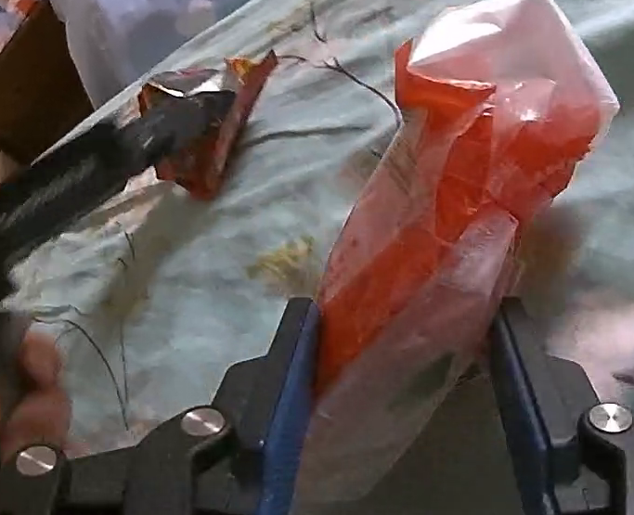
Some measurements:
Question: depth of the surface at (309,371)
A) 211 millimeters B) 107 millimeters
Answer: B

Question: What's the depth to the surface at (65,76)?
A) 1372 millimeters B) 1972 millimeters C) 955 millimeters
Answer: B

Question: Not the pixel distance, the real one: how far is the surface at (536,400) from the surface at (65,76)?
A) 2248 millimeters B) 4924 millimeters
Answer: A

